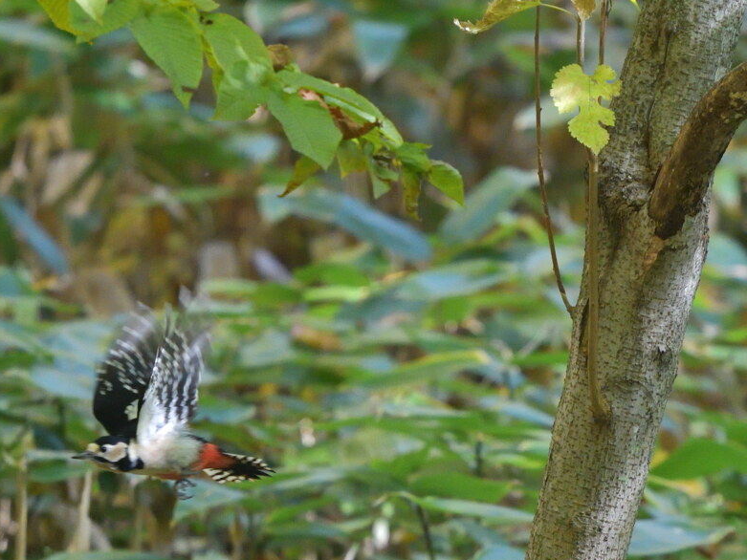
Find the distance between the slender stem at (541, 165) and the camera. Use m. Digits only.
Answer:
1.4
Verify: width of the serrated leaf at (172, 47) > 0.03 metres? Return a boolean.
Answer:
True
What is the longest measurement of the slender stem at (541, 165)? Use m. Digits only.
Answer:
0.3
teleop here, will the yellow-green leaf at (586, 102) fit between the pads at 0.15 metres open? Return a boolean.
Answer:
True
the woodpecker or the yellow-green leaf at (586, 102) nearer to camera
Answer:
yellow-green leaf
